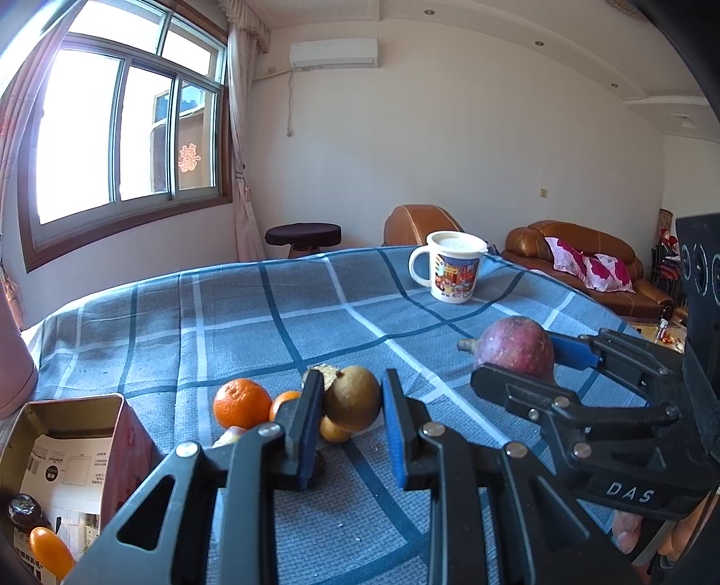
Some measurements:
how much further back is the spot at (x=498, y=190) compared to the spot at (x=288, y=341)
Measure in m. 1.86
Checking: how far is the spot at (x=413, y=135) from my camera right now? Measure in m. 2.05
Identify the one closer to the camera: the spot at (x=289, y=77) or the spot at (x=186, y=350). spot at (x=186, y=350)
If I'm looking through this camera, how far away is the spot at (x=400, y=169)? Measure in m. 2.20
What depth does the camera see the spot at (x=304, y=226) at? Measure in m. 2.18
how far away is the spot at (x=186, y=350) from the spot at (x=304, y=226)
Measure in m. 2.04
